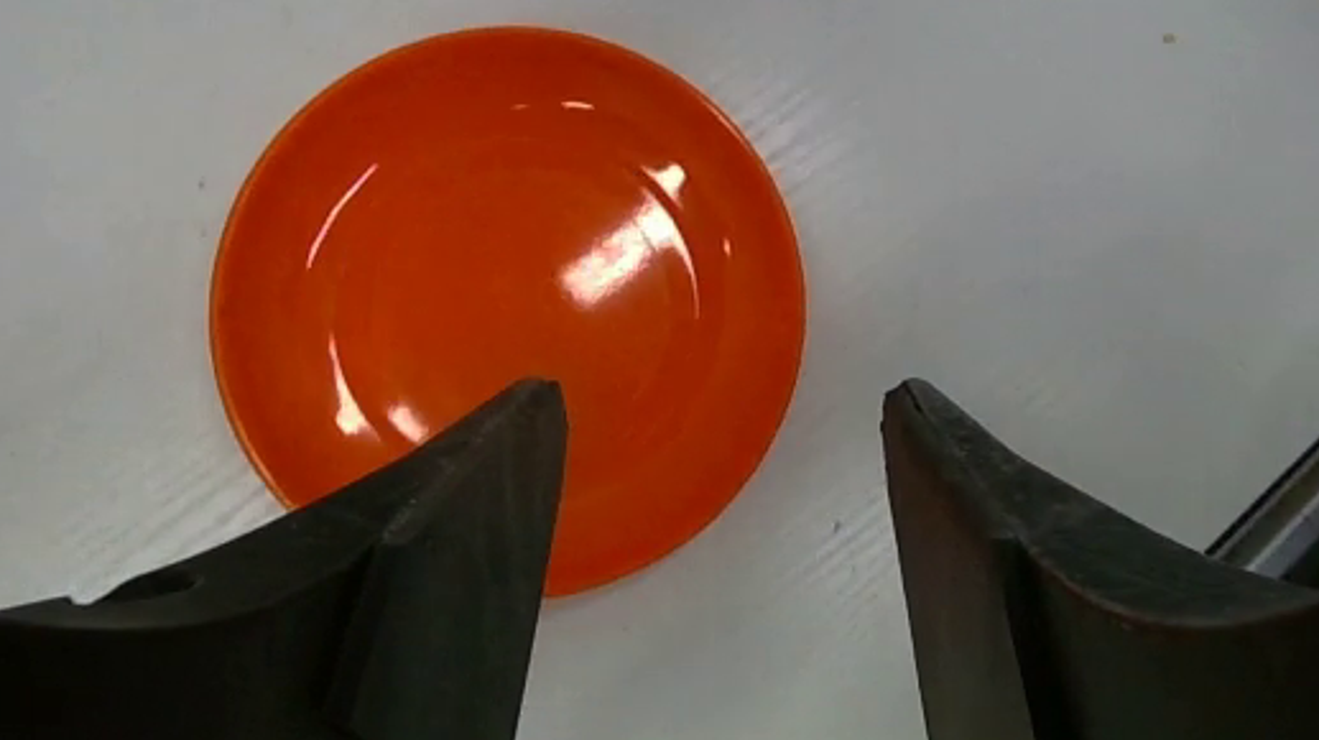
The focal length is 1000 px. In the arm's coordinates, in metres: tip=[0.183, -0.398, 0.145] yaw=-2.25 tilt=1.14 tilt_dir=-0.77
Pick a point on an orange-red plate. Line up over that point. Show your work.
Orange-red plate: at (508, 202)
Spot straight below the gripper: (653, 461)
Offset right in the image: about -0.041 m
Offset up in the image: about 0.072 m
Image right, in the arm's axes = (cos(yaw), sin(yaw)) = (cos(-2.25), sin(-2.25)) = (-0.628, -0.778)
Image up, in the arm's axes = (-sin(yaw), cos(yaw)) = (0.778, -0.628)
Move = offset right * image right + offset up * image up = -0.041 * (-0.628, -0.778) + 0.072 * (0.778, -0.628) = (0.082, -0.013) m
Goal = tip + move = (0.183, -0.398) + (0.082, -0.013) = (0.265, -0.411) m
Length of the move = sqrt(0.082^2 + (-0.013)^2) = 0.083 m
Lined up before moving (within 0.02 m)? 0.083 >= 0.02, so no
